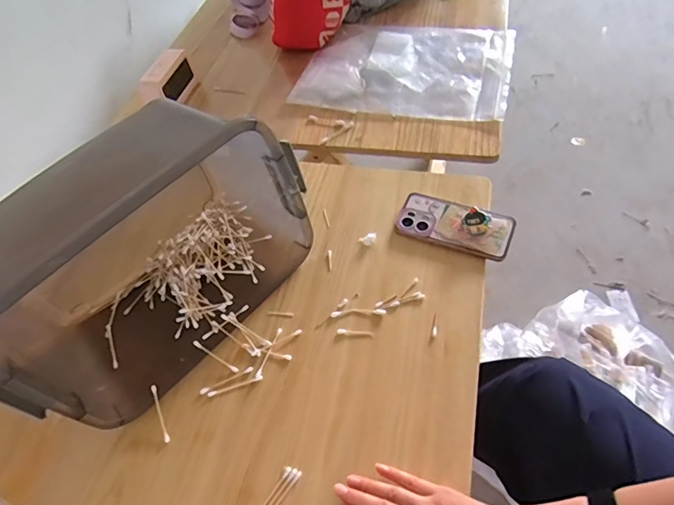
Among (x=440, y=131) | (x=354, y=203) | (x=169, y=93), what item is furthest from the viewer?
(x=169, y=93)

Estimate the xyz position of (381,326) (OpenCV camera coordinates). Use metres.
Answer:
(0.059, 0.097, 0.586)

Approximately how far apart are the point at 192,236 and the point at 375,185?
0.300 m

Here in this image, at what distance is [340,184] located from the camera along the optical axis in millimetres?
744

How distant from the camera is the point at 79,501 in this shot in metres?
0.518

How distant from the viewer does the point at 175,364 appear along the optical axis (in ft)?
1.913

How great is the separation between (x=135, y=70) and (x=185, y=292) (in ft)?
2.377

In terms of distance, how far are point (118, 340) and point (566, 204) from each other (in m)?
1.246

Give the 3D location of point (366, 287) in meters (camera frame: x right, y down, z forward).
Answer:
(0.042, 0.049, 0.622)

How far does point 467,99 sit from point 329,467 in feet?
2.187

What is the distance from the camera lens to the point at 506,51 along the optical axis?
0.900 metres

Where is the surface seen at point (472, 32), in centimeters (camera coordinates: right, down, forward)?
(28.9, -47.1, 94.8)

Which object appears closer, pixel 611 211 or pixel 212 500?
pixel 212 500

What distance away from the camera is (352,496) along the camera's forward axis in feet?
1.524

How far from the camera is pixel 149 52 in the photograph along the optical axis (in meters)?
1.124

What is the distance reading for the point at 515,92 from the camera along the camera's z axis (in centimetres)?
167.8

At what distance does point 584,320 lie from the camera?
0.951 m

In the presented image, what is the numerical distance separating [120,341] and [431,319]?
0.429 meters

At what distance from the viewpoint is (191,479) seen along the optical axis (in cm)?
51.6

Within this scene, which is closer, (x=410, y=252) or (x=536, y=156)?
(x=410, y=252)

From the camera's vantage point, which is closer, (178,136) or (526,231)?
(178,136)

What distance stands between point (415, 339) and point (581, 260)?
859 millimetres

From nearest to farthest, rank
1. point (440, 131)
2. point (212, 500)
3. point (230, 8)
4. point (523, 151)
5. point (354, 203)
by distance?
1. point (212, 500)
2. point (354, 203)
3. point (440, 131)
4. point (230, 8)
5. point (523, 151)
